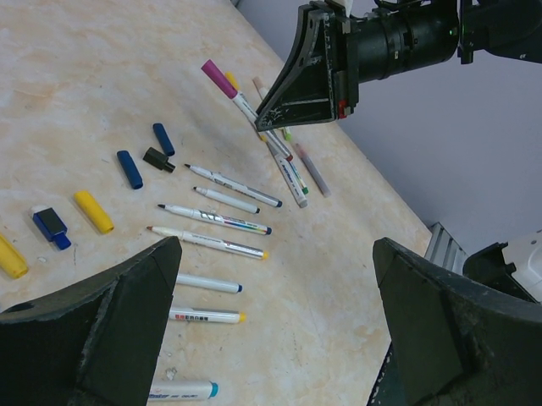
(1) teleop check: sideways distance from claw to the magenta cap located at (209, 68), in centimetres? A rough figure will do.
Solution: left 6 cm
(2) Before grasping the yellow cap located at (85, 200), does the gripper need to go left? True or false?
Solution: true
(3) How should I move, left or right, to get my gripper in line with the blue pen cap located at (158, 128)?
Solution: left
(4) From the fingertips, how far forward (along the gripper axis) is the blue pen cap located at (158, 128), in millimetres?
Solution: about 229 mm
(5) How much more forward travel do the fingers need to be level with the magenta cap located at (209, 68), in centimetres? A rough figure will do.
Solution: about 21 cm
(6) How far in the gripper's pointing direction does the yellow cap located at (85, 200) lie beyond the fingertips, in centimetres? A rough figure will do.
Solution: about 10 cm
